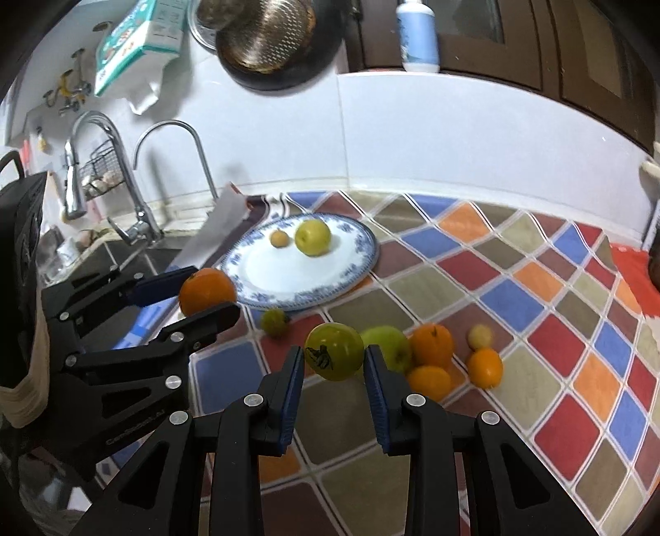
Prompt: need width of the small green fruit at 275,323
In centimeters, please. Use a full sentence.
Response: The small green fruit at 275,323 measures 2.9 centimeters across.

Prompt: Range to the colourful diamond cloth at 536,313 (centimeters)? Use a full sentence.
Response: Looking through the camera, the colourful diamond cloth at 536,313 is about 22.6 centimeters away.

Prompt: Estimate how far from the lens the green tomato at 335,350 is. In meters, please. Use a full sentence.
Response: The z-distance from the camera to the green tomato at 335,350 is 0.118 meters.

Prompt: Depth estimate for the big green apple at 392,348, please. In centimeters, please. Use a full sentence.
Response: Along the camera's viewing axis, the big green apple at 392,348 is 17.7 centimeters out.

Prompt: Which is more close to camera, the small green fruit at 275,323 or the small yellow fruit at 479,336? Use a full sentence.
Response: From the camera's viewpoint, the closer of the small green fruit at 275,323 and the small yellow fruit at 479,336 is the small yellow fruit.

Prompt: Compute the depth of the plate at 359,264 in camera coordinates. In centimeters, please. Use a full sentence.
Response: Looking through the camera, the plate at 359,264 is about 31.1 centimeters away.

